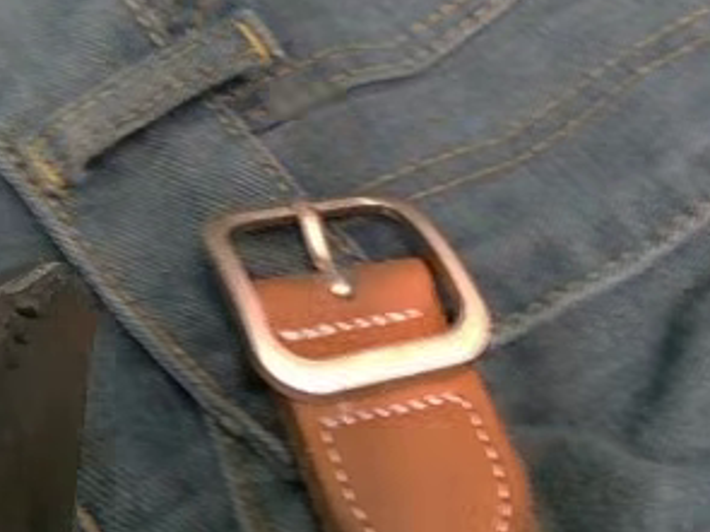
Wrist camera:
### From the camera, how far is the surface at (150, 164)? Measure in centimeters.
18.4 centimeters.

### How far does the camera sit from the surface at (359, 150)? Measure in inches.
About 7.6 inches from the camera.

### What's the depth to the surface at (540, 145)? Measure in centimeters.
Looks like 19.2 centimeters.

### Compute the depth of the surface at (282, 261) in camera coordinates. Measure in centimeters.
17.3 centimeters.

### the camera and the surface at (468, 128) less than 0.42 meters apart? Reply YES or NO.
YES

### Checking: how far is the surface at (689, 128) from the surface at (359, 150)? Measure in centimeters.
Around 6.7 centimeters, point to point.

